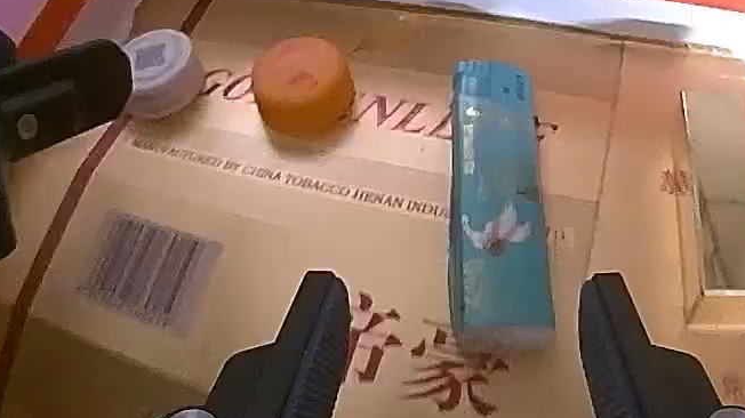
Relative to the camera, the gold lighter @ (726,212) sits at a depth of 0.156 meters.
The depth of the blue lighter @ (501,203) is 0.168 meters.
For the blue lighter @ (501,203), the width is 0.023 meters.
